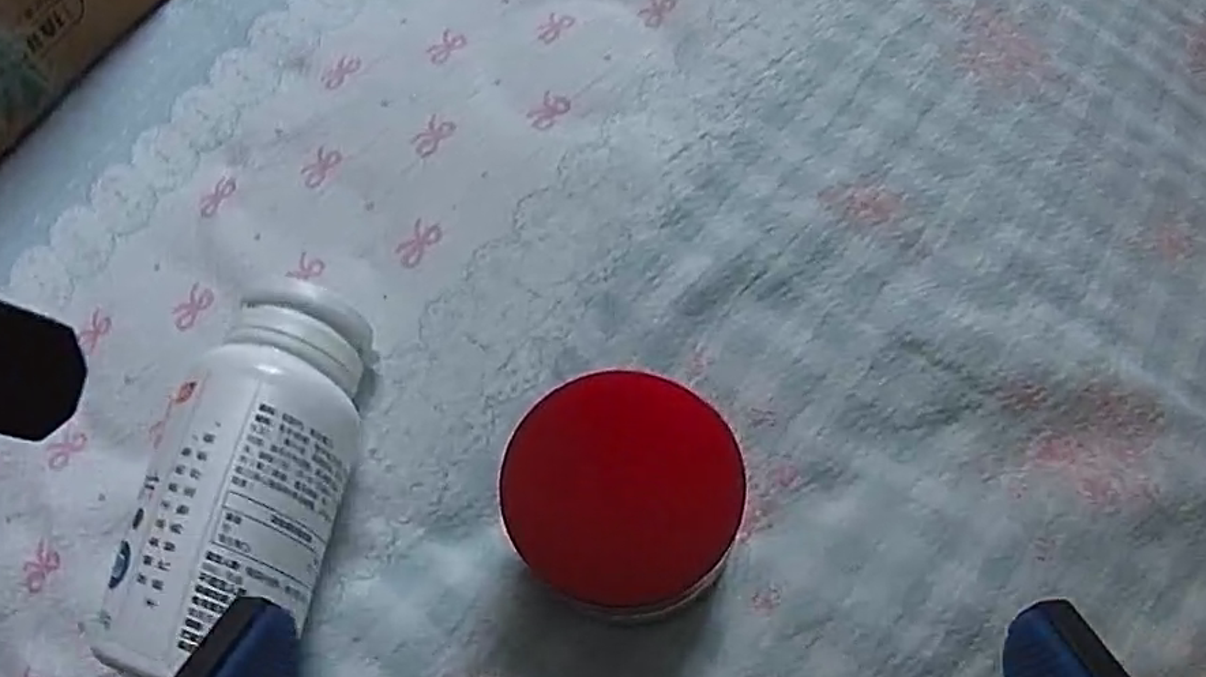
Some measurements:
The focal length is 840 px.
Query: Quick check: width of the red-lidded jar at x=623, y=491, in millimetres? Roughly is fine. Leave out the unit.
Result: 52
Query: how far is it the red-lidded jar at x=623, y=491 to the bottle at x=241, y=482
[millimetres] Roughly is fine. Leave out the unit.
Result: 85
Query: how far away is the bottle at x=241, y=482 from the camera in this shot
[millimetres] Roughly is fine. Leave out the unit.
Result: 169
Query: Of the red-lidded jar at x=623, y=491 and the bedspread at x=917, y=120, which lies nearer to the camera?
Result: red-lidded jar
